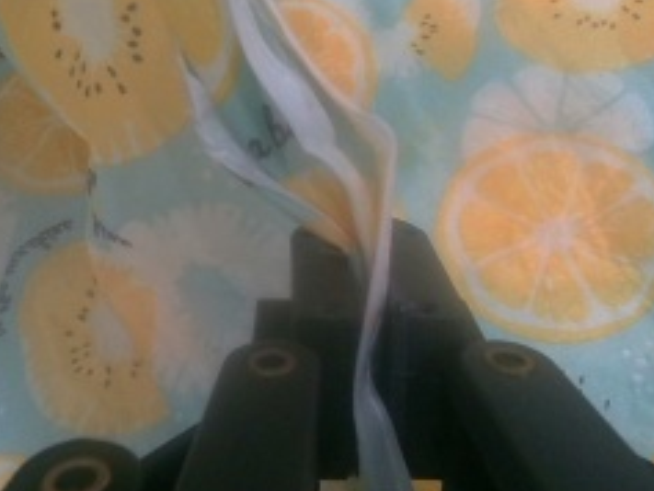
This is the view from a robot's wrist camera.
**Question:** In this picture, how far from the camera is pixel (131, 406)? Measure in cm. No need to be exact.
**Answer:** 11 centimeters

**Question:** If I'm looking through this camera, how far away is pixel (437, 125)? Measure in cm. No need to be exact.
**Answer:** 12 centimeters

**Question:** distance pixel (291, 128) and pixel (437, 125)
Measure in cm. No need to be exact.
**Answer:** 3 centimeters

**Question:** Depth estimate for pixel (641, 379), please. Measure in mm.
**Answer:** 96 millimeters

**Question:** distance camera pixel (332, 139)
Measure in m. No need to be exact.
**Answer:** 0.11 meters

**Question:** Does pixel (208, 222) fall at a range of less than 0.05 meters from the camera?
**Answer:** no

